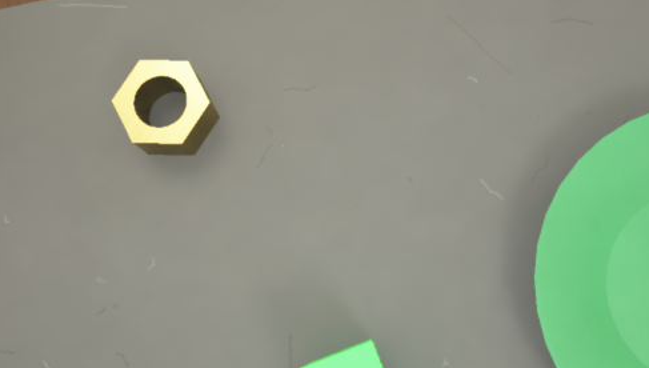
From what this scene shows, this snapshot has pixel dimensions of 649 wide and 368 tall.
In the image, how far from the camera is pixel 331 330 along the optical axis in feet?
0.922

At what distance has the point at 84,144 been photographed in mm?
310

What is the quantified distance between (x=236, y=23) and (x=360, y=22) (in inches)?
2.39

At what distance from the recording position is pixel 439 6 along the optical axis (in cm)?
31.2

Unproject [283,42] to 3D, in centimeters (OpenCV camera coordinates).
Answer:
(-2.0, -6.9, 31.4)

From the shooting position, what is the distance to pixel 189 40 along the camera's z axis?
318 mm

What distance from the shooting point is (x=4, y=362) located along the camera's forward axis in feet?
0.950

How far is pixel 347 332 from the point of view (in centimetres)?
28.0

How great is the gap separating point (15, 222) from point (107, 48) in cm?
9.5

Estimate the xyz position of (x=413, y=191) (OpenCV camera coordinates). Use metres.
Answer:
(0.041, 0.004, 0.292)

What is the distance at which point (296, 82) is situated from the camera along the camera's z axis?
309 mm

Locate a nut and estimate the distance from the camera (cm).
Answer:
(149, 91), 30.2 cm

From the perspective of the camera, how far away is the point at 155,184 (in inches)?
11.92
